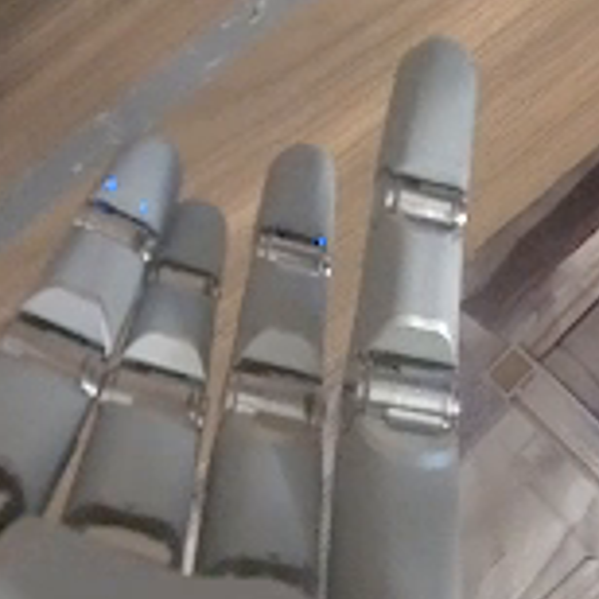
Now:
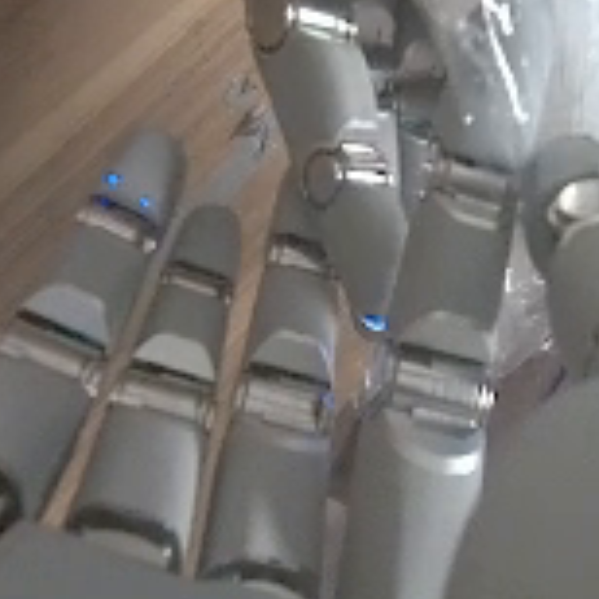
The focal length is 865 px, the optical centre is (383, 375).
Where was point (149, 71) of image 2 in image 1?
out of view
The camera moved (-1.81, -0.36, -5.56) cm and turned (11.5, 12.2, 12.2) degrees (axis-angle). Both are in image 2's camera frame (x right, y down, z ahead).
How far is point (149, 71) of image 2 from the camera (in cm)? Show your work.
Same point in image 1: out of view, so can't triangulate
Depth by eye ≈ 30.8 cm
